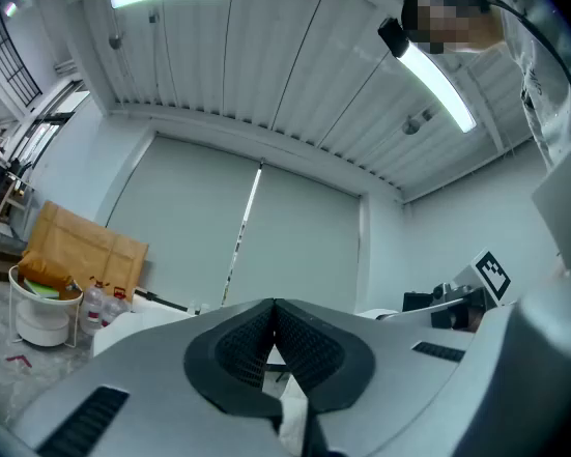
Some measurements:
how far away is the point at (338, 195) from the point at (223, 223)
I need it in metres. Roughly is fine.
About 1.90 m, straight-line.

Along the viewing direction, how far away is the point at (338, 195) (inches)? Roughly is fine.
Depth: 102 in.

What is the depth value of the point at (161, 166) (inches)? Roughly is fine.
Somewhere near 69 in.

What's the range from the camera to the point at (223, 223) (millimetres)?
Close to 1887 mm.

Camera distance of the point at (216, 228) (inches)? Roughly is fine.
Looks like 72 in.

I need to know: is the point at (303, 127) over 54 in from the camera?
yes

